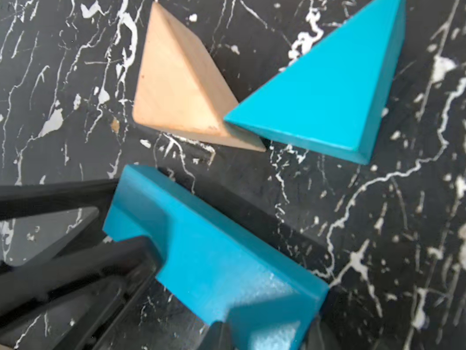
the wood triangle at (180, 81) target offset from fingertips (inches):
1 left; 3 up; 1 forward
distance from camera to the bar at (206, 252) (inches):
4
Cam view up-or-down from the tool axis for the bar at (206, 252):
up
